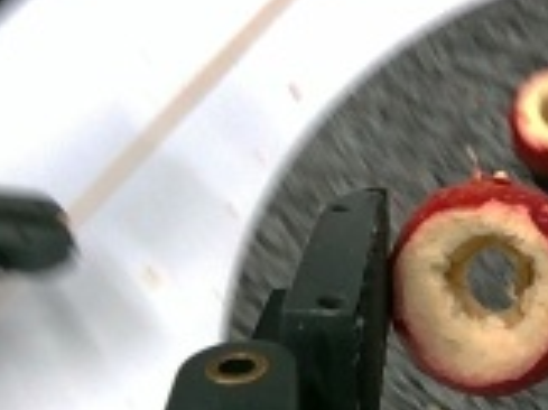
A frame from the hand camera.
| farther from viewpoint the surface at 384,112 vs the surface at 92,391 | The surface at 92,391. |
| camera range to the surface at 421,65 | 24 cm. |
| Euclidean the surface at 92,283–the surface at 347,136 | 13 cm. |
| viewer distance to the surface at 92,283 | 31 cm. |
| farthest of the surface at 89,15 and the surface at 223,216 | The surface at 89,15. |
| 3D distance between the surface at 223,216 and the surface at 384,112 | 8 cm. |
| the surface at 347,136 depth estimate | 25 cm. |
